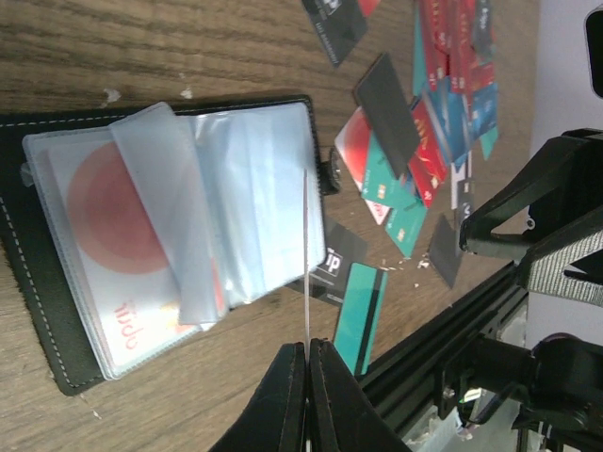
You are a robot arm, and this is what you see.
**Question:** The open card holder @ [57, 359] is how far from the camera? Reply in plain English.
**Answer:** From the lens, the open card holder @ [57, 359] is about 13.8 centimeters away.

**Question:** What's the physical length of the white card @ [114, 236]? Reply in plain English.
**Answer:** The estimate for the length of the white card @ [114, 236] is 9.3 centimeters.

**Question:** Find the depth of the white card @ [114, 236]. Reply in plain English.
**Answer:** The estimated depth of the white card @ [114, 236] from the camera is 13.9 centimeters.

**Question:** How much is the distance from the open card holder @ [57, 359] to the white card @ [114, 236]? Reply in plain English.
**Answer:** A straight line from the open card holder @ [57, 359] to the white card @ [114, 236] would be 5.1 centimeters long.

